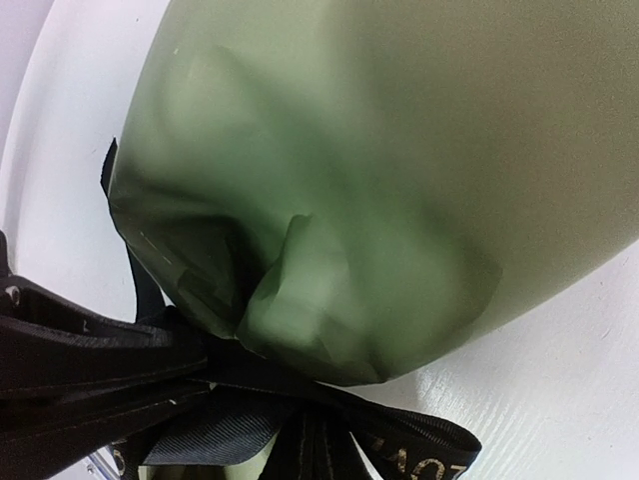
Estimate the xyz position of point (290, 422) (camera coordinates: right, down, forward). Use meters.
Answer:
(-0.006, 0.046, 0.079)

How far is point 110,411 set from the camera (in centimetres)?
6.6

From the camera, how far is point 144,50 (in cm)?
21.5

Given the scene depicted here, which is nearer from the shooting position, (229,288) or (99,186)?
(229,288)

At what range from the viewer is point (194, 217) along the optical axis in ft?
0.337

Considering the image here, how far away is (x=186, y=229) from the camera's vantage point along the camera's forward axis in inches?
4.16

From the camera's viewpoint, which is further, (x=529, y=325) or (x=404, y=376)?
(x=404, y=376)

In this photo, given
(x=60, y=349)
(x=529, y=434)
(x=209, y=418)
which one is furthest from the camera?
(x=529, y=434)

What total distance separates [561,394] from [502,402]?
1.07 inches

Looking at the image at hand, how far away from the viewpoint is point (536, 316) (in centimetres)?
11.6

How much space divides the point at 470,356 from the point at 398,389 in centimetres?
3.5

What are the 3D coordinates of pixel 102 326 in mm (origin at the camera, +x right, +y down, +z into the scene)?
(-61, 25, 85)

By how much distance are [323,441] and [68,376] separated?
6.1 centimetres

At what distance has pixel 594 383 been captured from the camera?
0.337 ft

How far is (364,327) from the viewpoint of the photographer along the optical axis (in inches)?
2.96

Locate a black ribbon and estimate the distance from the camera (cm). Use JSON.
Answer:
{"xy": [399, 440], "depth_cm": 7.2}

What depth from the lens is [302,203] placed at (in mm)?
80

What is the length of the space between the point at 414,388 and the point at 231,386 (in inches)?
3.46
